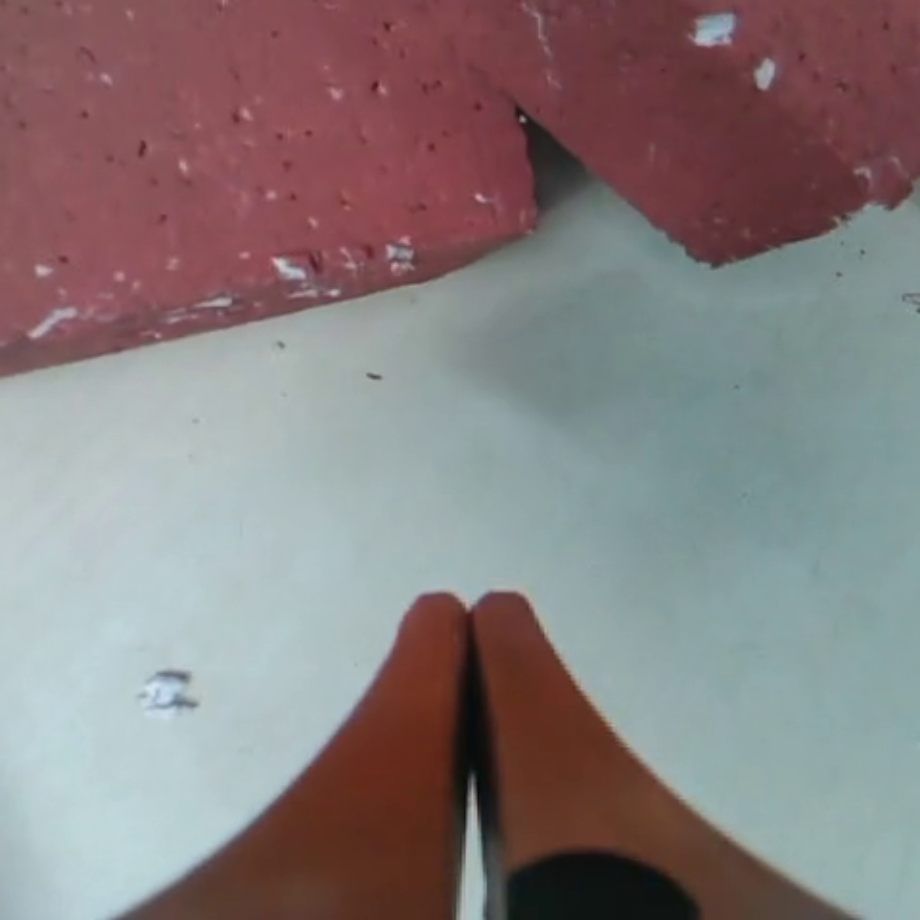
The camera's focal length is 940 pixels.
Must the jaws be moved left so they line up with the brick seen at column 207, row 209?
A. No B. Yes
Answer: B
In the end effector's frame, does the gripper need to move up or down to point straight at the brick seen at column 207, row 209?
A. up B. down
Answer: A
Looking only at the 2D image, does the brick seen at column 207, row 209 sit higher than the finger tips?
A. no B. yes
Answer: B
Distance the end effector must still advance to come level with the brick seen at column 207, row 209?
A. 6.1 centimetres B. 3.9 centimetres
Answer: A
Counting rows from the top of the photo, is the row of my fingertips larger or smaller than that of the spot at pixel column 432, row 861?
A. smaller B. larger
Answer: A
